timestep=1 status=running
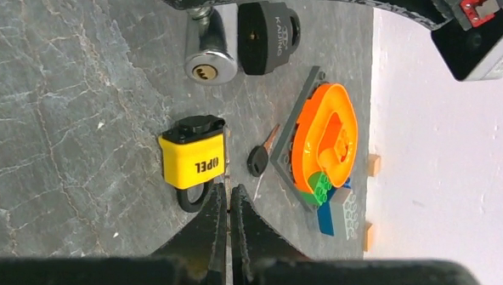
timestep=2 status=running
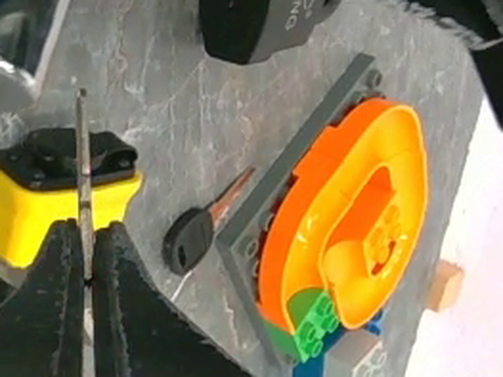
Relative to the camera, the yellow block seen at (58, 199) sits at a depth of 24.2 cm.
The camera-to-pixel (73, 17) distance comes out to 25.8 cm.
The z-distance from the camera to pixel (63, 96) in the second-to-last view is 19.2 cm.
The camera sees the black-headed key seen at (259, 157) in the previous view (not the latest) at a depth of 34.7 cm.
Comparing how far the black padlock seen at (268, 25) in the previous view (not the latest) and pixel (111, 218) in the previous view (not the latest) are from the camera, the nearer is pixel (111, 218) in the previous view (not the latest).
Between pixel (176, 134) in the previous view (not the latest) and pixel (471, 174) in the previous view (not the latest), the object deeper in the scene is pixel (471, 174) in the previous view (not the latest).
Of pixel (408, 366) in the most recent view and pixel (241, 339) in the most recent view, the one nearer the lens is pixel (241, 339) in the most recent view.
